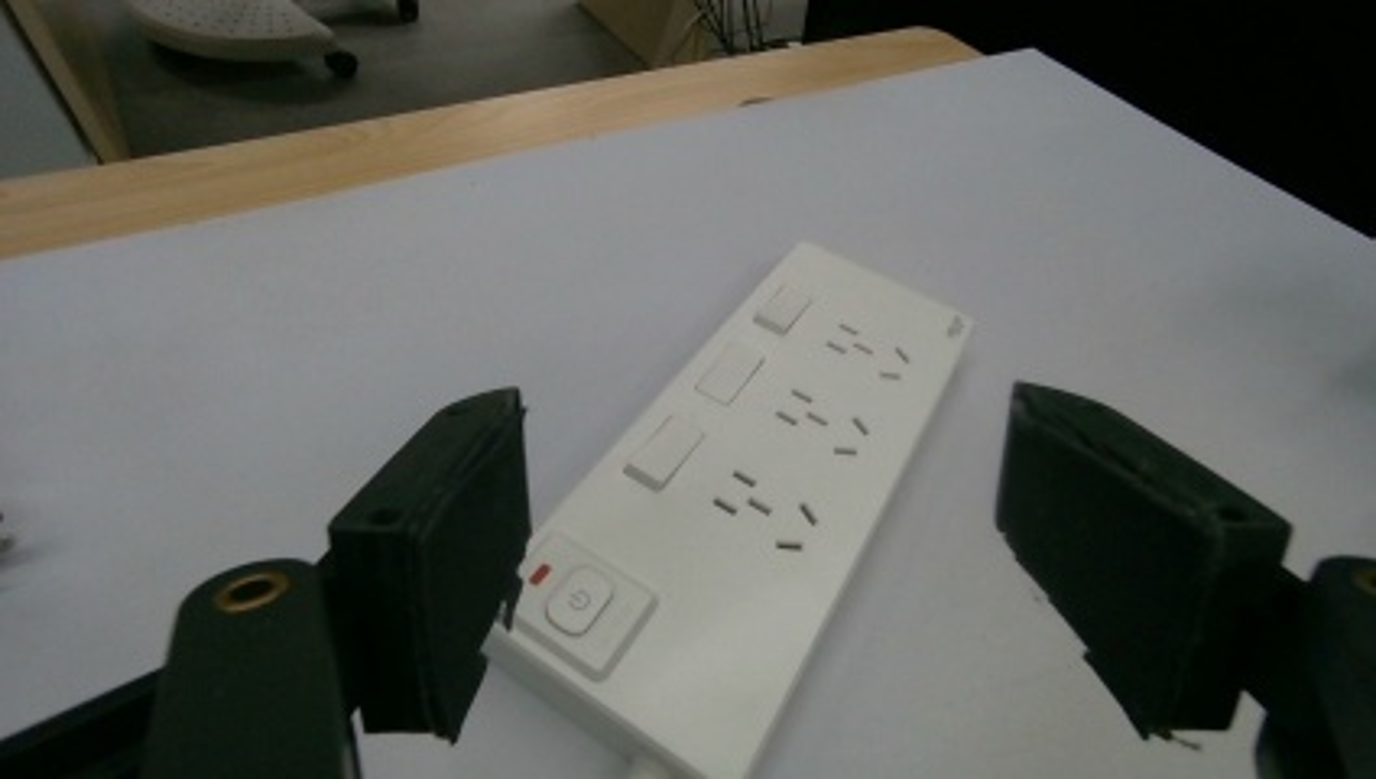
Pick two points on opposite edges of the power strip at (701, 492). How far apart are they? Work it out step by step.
Real span: about 8.4 cm
Edges: (613, 448), (853, 570)
Span in pixels = sqrt((853 - 613)^2 + (570 - 448)^2) = 269 px
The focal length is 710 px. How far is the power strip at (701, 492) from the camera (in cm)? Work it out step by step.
Distance from the camera = focal length * real span / span in pixels = 710 * 8.4 / 269 = 22.2 cm
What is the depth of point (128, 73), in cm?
148.4
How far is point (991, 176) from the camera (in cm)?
42.1
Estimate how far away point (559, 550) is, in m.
0.203
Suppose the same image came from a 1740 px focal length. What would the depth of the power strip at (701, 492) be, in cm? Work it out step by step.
Distance from the camera = focal length * real span / span in pixels = 1740 * 8.4 / 269 = 54.3 cm
